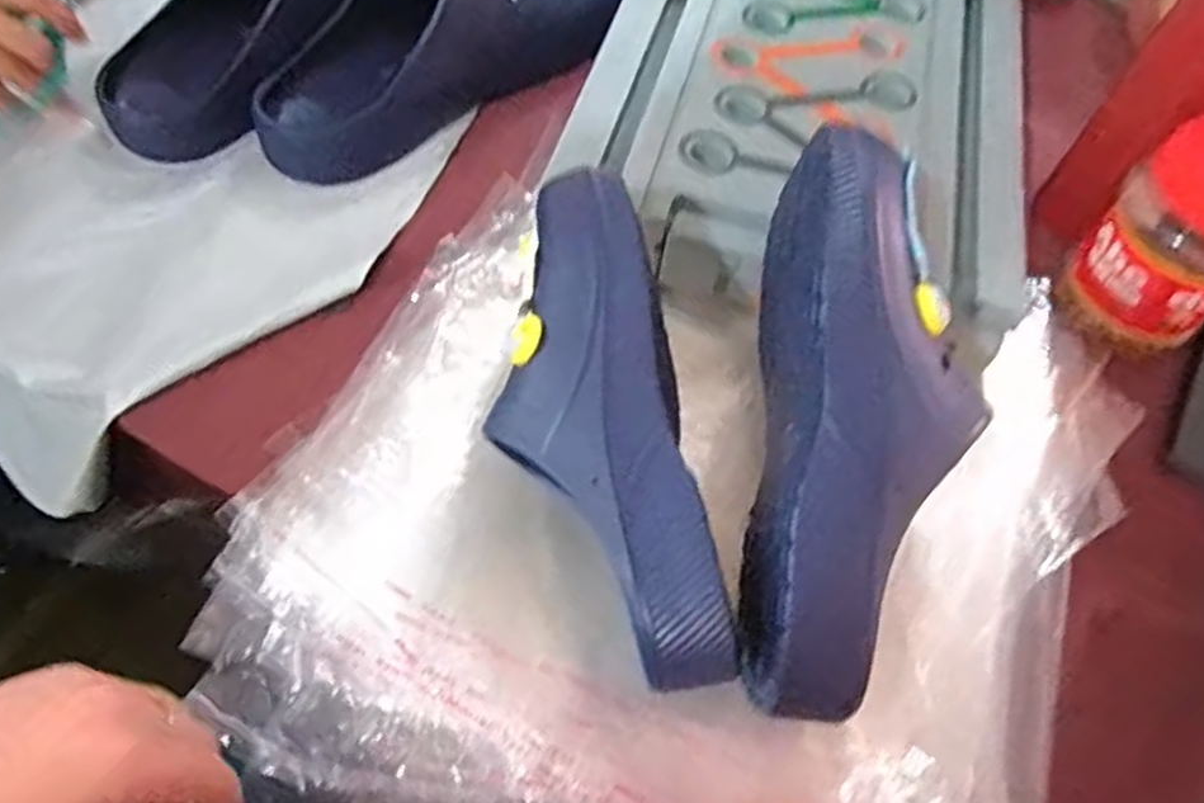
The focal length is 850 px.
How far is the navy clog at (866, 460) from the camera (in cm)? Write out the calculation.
Endpoints: (874, 134), (832, 721)
Actual size ≈ 27.7 cm
Size in the image = √((874 − 832)² + (721 − 134)²) = 589 px
Depth = focal length × actual size ÷ size in the image = 850 × 27.7 ÷ 589 = 40.0 cm
